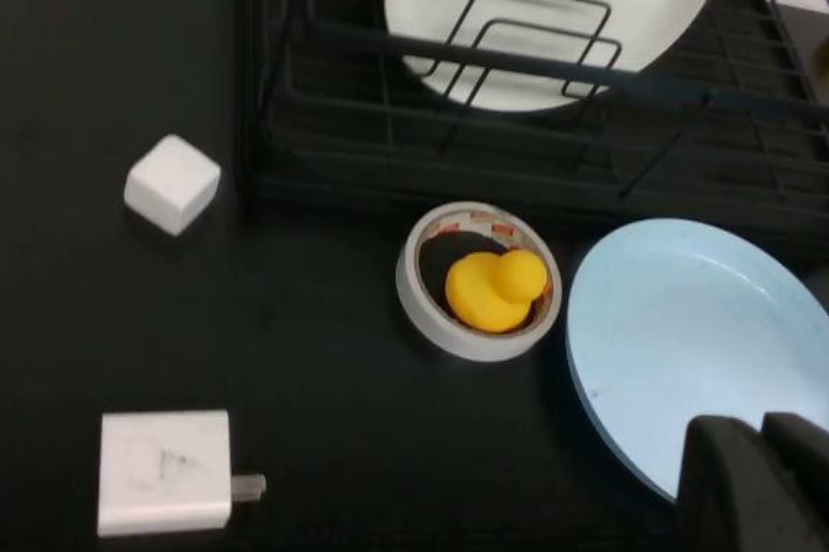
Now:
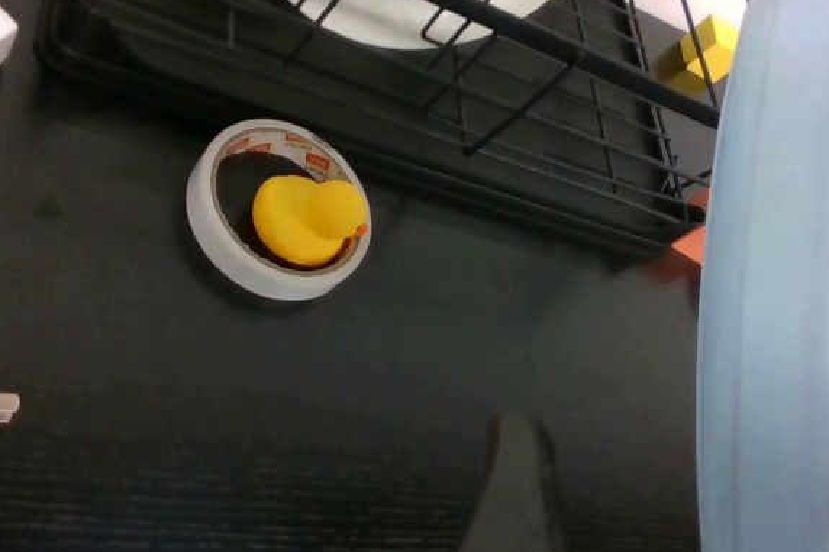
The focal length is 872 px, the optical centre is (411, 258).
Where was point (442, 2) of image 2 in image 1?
[567, 76]
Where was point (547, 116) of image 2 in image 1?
[701, 141]
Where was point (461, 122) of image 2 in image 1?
[612, 167]
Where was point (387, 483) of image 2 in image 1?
[590, 519]
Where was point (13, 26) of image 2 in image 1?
[217, 170]
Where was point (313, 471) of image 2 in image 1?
[519, 514]
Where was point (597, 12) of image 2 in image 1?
[741, 24]
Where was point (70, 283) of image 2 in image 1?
[291, 375]
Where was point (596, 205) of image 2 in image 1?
[766, 218]
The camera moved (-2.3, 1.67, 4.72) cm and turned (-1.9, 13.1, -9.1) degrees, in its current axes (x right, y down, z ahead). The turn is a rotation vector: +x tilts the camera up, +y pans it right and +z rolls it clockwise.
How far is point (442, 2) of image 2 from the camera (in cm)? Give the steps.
Same point in image 1: (567, 76)
Lens distortion: small
Without the rotation = (567, 76) rotated by (1.9, -13.1, 9.1) degrees = (396, 60)
Parallax in y = 60 - 2 = 58 px
Pixels from centre = 60 - 258 = -198 px
Depth = (focal length * move down - pixels from centre * move ahead) / parallax = (872 * 1.67 - (-198) * 4.72) / 58 = (1456.24 - (-934.56)) / 58 = 2390.8 / 58 = 41.2 cm
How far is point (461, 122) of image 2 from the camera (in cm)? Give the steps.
Same point in image 1: (612, 167)
Lens distortion: small
Without the rotation = (612, 167) rotated by (1.9, -13.1, 9.1) degrees = (424, 157)
Parallax in x = 424 - 461 = -37 px
Pixels from centre = 424 - 411 = 13 px
Depth = (focal length * move right - pixels from centre * move ahead) / parallax = (872 * (-2.3) - 13 * 4.72) / (-37) = (-2005.6 - 61.36) / (-37) = -2066.96 / (-37) = 55.9 cm
